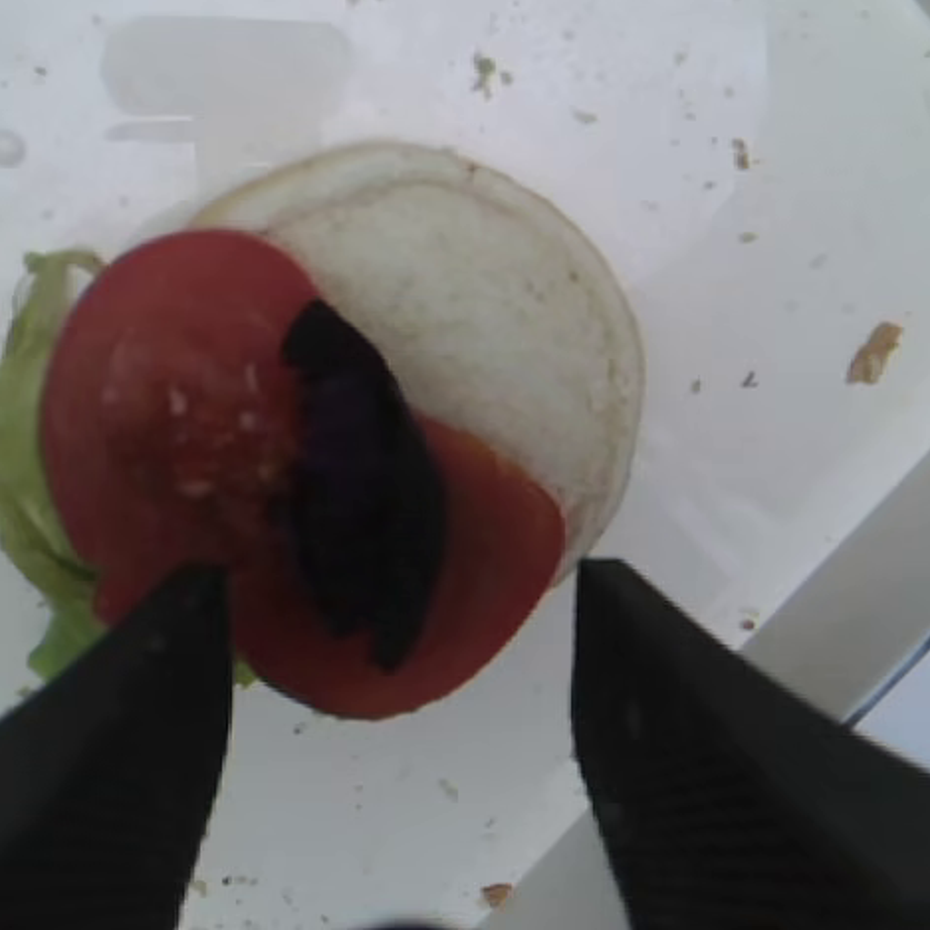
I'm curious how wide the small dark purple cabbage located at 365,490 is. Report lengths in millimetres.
I'd put it at 25 millimetres.
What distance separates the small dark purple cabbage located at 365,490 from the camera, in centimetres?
13.8 centimetres, roughly.
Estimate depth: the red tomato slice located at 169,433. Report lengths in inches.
The camera is 5.6 inches from the red tomato slice located at 169,433.
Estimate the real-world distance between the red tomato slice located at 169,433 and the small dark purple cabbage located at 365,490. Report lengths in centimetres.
Roughly 3.1 centimetres in a straight line.
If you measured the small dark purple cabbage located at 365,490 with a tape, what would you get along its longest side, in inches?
About 2.0 inches, I think.
